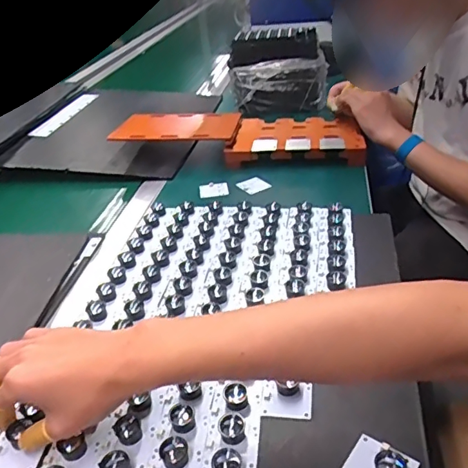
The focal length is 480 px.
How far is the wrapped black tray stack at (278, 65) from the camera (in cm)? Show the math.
Opposite edges: (228, 66), (328, 66)
Real size ≈ 22.8 cm
Size in the image = 328 − 228 = 100 px
Distance = focal length × real size / size in the image = 480 × 22.8 / 100 = 109.4 cm
